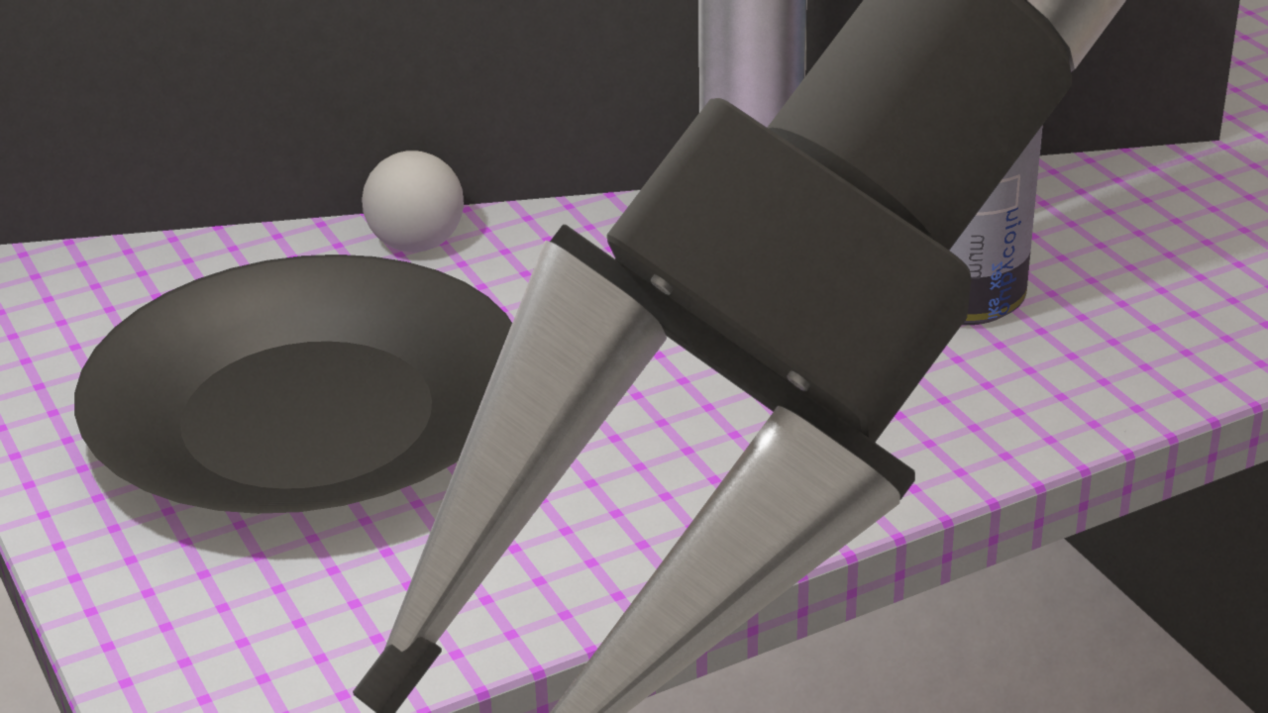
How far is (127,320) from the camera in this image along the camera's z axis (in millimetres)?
864

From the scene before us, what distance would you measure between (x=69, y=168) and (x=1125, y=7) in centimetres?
46.1

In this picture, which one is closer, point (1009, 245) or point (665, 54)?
point (1009, 245)

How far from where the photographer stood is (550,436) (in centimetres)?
44.5

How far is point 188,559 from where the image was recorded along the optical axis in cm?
77.7

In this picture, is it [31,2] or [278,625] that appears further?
[31,2]

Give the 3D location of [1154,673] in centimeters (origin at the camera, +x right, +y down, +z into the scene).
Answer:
(47.3, 28.8, 200.2)

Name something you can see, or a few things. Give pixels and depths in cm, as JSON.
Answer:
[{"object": "ball", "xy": [412, 201], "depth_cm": 91.4}]

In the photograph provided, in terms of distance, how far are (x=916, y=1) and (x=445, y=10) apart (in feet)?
1.64

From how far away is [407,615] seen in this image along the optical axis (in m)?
0.44

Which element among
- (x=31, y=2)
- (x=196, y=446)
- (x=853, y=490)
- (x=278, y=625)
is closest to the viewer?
(x=853, y=490)

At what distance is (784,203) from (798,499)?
59 millimetres

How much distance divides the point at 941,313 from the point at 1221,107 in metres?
0.61

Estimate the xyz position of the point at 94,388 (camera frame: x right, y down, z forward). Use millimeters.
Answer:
(-203, 12, 830)

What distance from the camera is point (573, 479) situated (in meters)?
0.81

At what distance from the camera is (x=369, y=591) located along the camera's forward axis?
0.76m

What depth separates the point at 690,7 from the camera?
934mm

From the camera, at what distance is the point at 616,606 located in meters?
0.75
